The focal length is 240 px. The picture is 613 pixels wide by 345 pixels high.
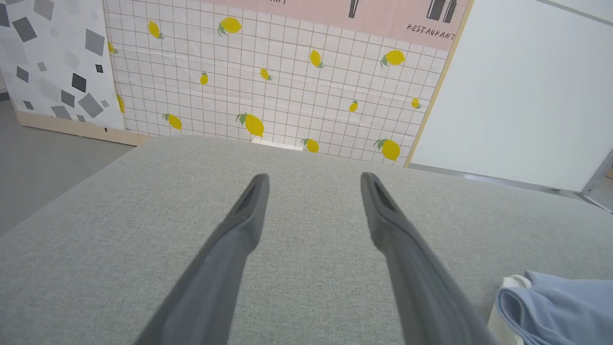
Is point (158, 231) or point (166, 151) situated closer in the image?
point (158, 231)

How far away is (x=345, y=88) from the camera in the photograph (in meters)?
0.91

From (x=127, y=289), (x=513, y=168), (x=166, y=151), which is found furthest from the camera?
(x=513, y=168)

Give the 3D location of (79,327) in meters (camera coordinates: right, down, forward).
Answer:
(-0.176, 0.126, 0.167)

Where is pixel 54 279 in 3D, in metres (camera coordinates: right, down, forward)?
(-0.226, 0.104, 0.194)

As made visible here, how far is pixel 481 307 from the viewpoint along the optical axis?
0.750 feet

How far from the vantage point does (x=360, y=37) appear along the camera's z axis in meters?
0.82

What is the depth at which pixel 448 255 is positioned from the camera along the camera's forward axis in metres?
0.28

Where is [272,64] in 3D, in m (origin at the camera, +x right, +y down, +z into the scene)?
(-0.128, -0.377, 0.878)

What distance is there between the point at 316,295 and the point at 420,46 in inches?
35.76

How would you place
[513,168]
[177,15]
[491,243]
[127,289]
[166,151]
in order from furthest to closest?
[513,168], [177,15], [166,151], [491,243], [127,289]

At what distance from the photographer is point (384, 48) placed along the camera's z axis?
2.731ft

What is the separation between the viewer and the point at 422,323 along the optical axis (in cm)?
5.4

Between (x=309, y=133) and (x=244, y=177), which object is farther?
(x=309, y=133)

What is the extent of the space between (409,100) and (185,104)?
36.29 inches

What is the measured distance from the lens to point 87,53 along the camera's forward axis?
0.88m

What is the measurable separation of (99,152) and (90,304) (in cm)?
116.1

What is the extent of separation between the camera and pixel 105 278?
0.20 metres

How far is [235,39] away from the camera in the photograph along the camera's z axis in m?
0.84

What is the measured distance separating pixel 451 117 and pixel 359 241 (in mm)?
1094

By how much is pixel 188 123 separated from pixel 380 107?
2.686 feet

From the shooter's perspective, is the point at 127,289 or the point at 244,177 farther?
the point at 244,177

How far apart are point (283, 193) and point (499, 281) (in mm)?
285
